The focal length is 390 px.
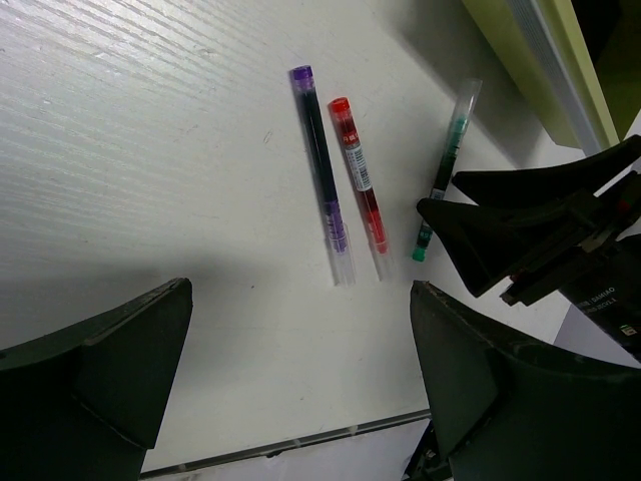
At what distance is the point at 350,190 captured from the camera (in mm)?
252

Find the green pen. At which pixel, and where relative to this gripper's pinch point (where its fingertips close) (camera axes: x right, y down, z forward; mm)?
(441, 175), offset (103, -69, 150)

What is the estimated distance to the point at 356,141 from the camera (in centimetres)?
23.0

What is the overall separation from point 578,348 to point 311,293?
62.0cm

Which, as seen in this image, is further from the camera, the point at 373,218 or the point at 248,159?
the point at 373,218

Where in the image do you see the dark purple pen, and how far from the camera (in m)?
(323, 185), 0.230 m

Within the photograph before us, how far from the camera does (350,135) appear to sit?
0.746ft

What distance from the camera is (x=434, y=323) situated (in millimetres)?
119

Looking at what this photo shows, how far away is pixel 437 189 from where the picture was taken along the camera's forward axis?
0.301 meters

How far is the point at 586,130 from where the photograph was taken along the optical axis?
0.282 m

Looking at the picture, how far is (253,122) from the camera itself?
0.646ft

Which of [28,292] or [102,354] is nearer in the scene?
[102,354]

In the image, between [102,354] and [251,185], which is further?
[251,185]

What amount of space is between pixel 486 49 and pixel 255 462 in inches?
13.55

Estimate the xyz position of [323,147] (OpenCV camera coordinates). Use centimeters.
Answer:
(0.6, -5.3, 21.8)

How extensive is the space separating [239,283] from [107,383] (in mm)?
133

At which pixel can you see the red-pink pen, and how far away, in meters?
(359, 172), 0.241 meters

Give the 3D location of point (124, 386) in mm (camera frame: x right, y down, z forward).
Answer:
(-48, 36, 99)

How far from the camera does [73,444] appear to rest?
78 millimetres

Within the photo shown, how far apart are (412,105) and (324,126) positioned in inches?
3.01
